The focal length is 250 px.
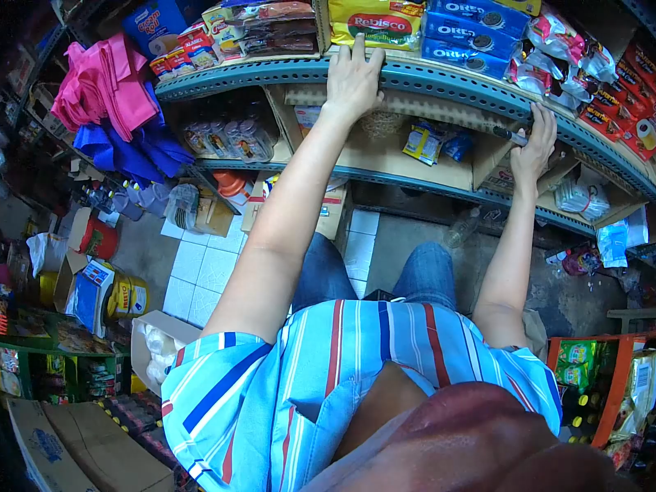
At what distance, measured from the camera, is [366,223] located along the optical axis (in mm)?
1074

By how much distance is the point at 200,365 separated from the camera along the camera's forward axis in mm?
179

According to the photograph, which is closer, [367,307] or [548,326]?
[367,307]

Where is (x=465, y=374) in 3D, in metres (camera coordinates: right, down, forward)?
(0.133, 0.126, 0.197)

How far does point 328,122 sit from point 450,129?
0.445 meters

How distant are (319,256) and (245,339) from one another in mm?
448

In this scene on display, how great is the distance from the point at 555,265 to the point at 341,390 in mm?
1354

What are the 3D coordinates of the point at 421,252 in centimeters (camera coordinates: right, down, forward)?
(27.0, 1.7, 69.4)

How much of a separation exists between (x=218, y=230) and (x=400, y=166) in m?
0.849

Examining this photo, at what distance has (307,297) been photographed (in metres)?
0.593

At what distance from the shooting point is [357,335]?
249 millimetres

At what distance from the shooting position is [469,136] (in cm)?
57.0

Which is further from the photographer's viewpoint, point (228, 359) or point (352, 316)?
point (352, 316)

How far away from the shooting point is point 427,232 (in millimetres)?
1044

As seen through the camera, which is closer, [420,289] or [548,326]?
[420,289]

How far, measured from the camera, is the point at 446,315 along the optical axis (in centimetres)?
27.3

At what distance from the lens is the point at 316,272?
630 millimetres

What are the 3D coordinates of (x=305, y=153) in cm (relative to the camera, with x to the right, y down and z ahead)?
(-3.2, -12.3, 32.2)

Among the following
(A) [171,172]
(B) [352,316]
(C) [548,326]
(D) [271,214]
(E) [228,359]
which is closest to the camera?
(E) [228,359]

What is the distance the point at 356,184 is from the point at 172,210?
2.846ft

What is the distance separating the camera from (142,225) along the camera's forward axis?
4.103 ft

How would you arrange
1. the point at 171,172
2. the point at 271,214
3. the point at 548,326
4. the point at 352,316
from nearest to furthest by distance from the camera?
the point at 352,316 < the point at 271,214 < the point at 171,172 < the point at 548,326

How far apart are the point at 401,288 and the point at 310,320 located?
0.421 m
